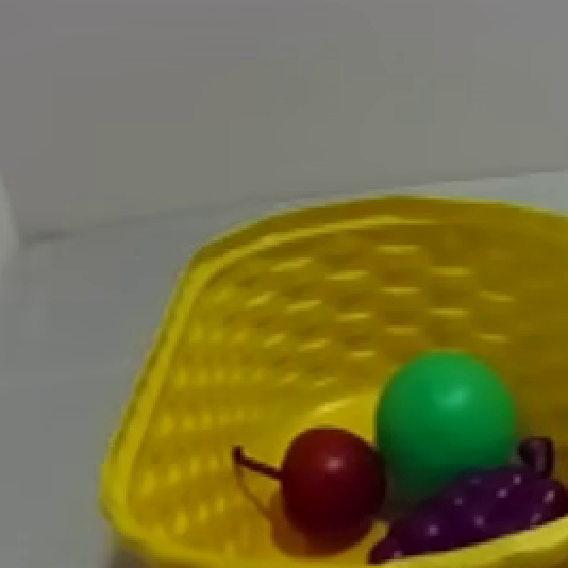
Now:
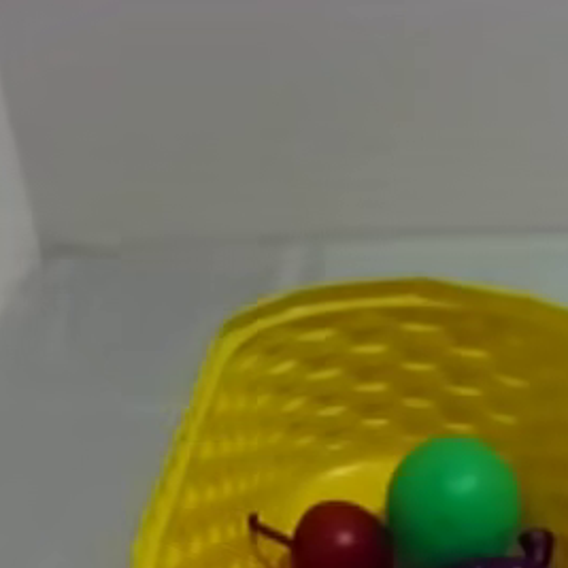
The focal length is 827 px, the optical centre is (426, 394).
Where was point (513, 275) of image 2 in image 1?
hidden
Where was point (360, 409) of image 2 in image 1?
[344, 341]
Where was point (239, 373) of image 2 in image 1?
[213, 305]
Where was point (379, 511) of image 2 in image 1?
[369, 435]
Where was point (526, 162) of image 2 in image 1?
[501, 104]
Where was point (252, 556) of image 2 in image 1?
[238, 491]
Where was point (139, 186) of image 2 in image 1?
[114, 163]
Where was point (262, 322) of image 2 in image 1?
[234, 250]
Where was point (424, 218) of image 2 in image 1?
[403, 169]
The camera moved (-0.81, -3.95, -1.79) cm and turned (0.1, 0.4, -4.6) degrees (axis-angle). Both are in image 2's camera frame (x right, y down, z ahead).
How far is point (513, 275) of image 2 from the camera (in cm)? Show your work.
Match in image 1: hidden, so can't triangulate
Depth by eye ≈ 66.6 cm
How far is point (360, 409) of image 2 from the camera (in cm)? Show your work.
Match in image 1: (344, 341)
Lens distortion: small
With the camera's turn undone = (344, 341) rotated by (-0.1, -0.4, 4.6) degrees = (343, 336)
Disparity in y = 336 - 409 = -73 px
Pixels from centre = 336 - 394 = -58 px
Depth = (focal length · move down - pixels from centre · move ahead) / disparity = (827 · (-3.95) - (-58) · (-1.79)) / (-73) = (-3266.65 - 103.82) / (-73) = -3370.47 / (-73) = 46.2 cm
